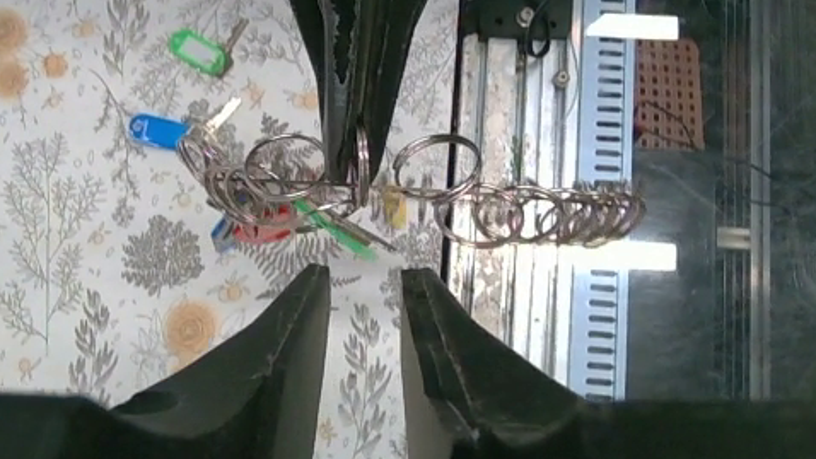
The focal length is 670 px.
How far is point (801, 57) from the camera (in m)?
0.496
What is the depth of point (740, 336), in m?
0.465
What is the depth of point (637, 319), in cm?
47.1
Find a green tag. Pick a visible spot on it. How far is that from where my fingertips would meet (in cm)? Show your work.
Where the fingertips would meet: at (359, 279), depth ≈ 14.9 cm
Green tag: at (198, 52), depth ≈ 51.9 cm
Forward = object depth - fingertip depth = 51.9 - 14.9 = 37.0 cm
Right of the fingertips ≈ -13.5 cm
Down from the fingertips ≈ -13.2 cm
Distance = sqrt(forward^2 + right^2 + down^2) = sqrt(37.0^2 + (-13.5)^2 + (-13.2)^2) = 41.5 cm
